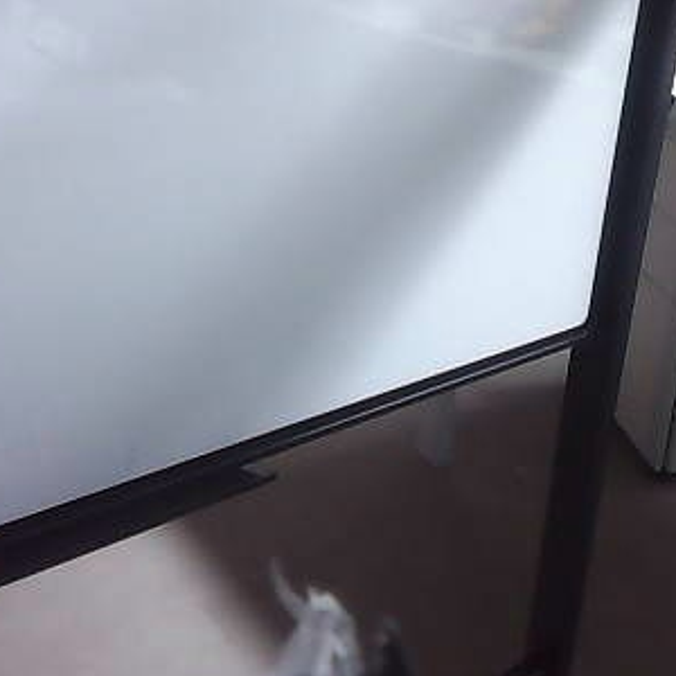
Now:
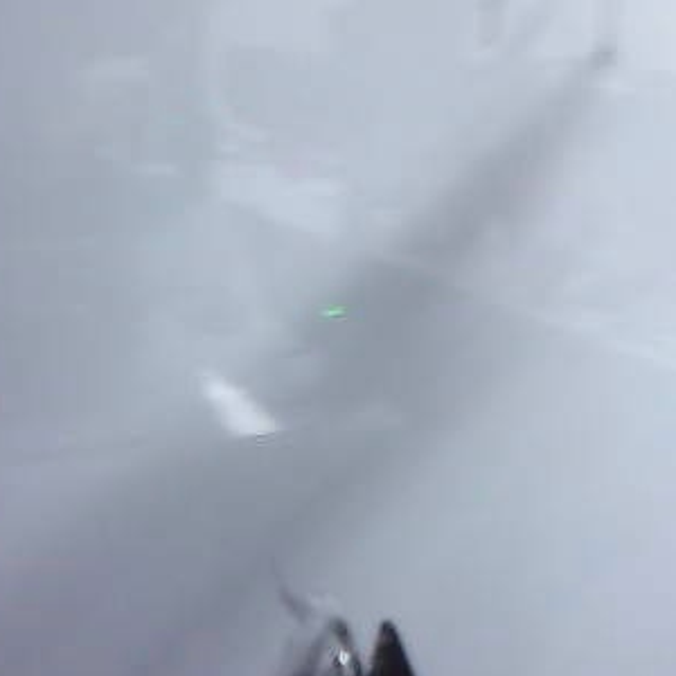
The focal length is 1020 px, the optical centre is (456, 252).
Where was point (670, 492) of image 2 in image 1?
[457, 52]
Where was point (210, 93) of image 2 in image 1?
out of view
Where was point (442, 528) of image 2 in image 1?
[201, 56]
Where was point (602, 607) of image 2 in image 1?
[390, 172]
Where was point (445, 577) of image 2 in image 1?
[210, 117]
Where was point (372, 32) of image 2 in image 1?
out of view
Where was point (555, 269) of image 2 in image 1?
out of view
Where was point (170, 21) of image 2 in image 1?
out of view
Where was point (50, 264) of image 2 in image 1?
out of view
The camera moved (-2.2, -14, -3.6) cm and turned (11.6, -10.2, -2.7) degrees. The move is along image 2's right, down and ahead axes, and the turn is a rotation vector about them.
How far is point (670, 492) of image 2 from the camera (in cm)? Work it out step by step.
Same point in image 1: (457, 52)
Lens distortion: small
Corrected for the turn = (457, 52) rotated by (-11.6, 10.2, 2.7) degrees = (644, 264)
Parallax in y = 264 - 492 = -228 px
Pixels from centre = 264 - 252 = 12 px
Depth = (focal length × move down - pixels from centre × move ahead) / parallax = (1020 × (-14) - 12 × (-3.6)) / (-228) = (-14280 - (-43.2)) / (-228) = -14236.8 / (-228) = 62.4 cm
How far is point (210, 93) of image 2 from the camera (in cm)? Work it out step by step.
Same point in image 1: out of view, so can't triangulate
Depth by eye ≈ 41.5 cm
